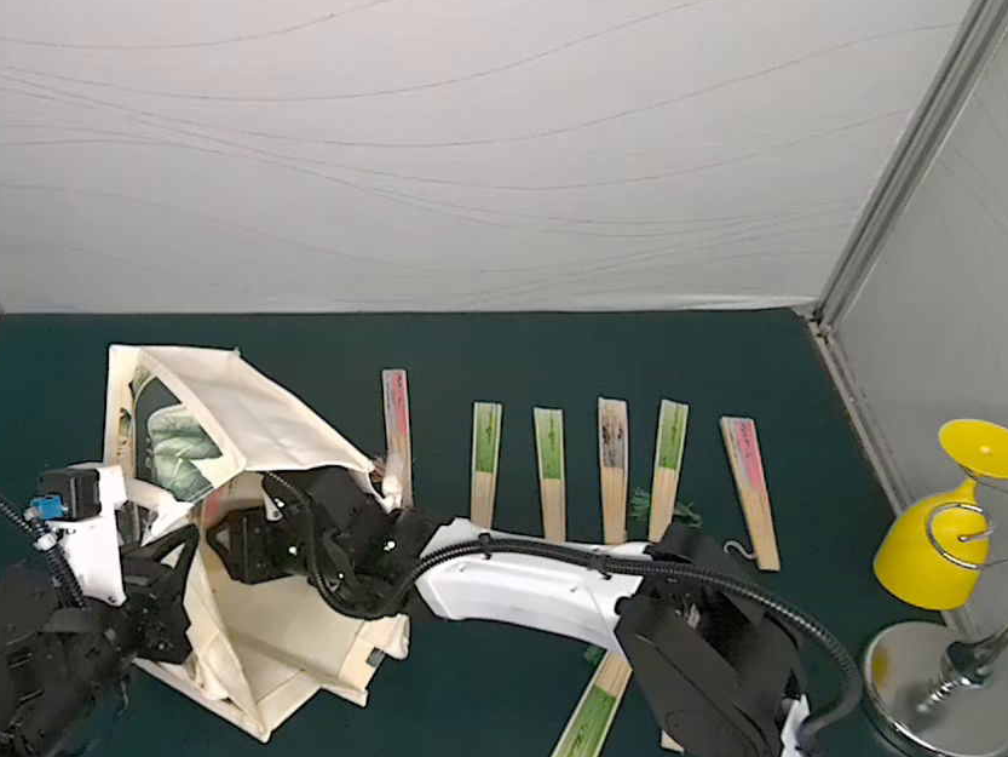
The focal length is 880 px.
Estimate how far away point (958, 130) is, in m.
1.024
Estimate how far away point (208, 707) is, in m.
0.741
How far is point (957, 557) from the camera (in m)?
0.677
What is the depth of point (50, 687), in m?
0.499
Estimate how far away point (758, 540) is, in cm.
100.8
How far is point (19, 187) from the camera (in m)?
1.102
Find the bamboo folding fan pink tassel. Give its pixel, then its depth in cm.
(610, 416), 112.4 cm
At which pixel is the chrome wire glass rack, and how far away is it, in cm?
(968, 709), 88.0 cm
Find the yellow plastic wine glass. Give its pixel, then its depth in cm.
(932, 548), 68.7 cm
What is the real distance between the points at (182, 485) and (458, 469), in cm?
48.9
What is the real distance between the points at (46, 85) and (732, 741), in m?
0.929
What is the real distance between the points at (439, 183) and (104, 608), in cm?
70.4
